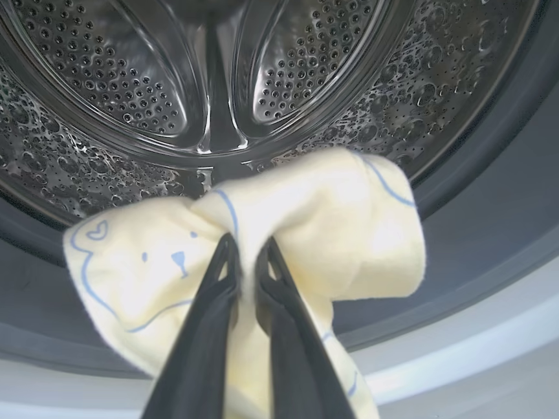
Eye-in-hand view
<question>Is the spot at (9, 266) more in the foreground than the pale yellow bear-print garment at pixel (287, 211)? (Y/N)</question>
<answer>N</answer>
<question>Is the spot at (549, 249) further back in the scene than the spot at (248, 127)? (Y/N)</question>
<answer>N</answer>
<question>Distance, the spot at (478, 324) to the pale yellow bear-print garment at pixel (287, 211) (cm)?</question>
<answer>20.9</answer>
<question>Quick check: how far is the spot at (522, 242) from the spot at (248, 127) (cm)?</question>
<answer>37.1</answer>
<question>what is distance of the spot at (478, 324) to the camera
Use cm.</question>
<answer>23.7</answer>
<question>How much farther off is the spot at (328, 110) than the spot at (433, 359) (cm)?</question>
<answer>19.8</answer>
